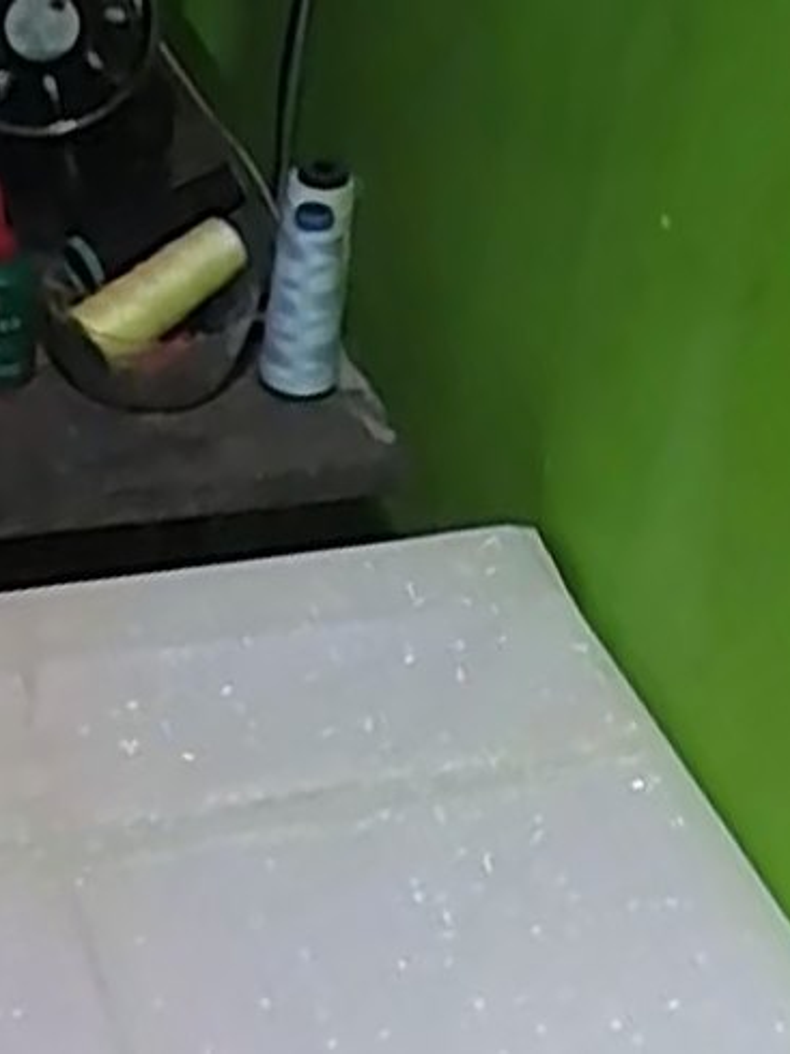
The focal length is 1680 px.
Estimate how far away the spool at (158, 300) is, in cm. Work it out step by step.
Opposite edges: (89, 340), (243, 239)
True span ≈ 10.5 cm
Span in the image = √((243 - 89)² + (340 - 239)²) = 184 px
Distance from the camera = focal length × true span / span in the image = 1680 × 10.5 / 184 = 95.9 cm
